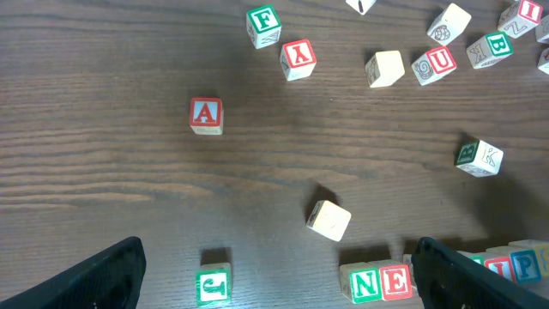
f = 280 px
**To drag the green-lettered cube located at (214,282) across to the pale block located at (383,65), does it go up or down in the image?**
up

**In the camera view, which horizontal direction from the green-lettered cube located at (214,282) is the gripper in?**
right

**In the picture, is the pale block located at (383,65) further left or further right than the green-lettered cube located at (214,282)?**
right

